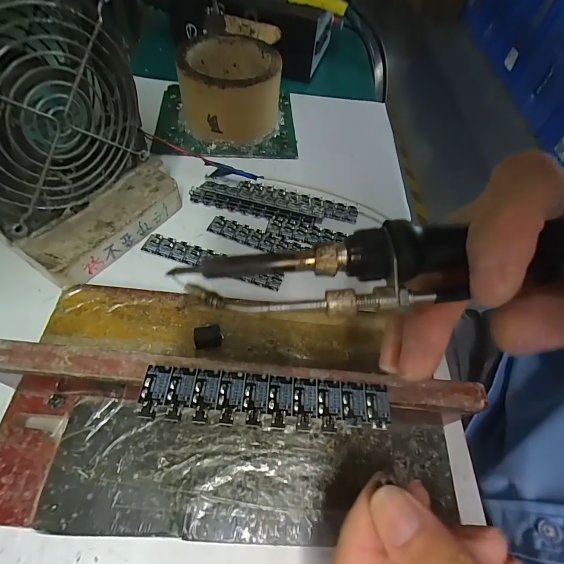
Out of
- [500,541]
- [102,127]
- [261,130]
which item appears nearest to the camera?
[500,541]

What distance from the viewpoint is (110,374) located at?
0.480 feet

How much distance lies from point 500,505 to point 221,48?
44.7cm

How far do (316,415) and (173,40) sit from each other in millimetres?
480

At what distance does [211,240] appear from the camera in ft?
0.865

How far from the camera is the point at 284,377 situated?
0.151 meters

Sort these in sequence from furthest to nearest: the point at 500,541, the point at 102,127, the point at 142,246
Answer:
the point at 142,246 > the point at 102,127 > the point at 500,541

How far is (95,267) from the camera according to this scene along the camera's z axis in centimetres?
23.3

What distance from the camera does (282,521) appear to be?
15.8cm

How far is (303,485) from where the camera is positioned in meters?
0.166

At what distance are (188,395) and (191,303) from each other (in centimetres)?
8.4

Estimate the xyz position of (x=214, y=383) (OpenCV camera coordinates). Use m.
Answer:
(-0.029, 0.044, 0.147)

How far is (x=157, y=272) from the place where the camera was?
0.242m

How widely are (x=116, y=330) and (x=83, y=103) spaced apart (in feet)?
0.454

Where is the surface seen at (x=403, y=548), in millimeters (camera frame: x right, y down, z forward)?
(41, 89, 112)

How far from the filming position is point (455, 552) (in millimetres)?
107

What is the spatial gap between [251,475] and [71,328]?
0.446ft

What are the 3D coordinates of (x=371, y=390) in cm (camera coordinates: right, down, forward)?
(4.0, 4.9, 15.1)

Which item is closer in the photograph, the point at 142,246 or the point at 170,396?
the point at 170,396

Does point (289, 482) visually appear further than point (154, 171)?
No

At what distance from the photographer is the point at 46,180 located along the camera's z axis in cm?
20.7

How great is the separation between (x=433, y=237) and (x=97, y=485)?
0.186 m

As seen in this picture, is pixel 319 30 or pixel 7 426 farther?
pixel 319 30
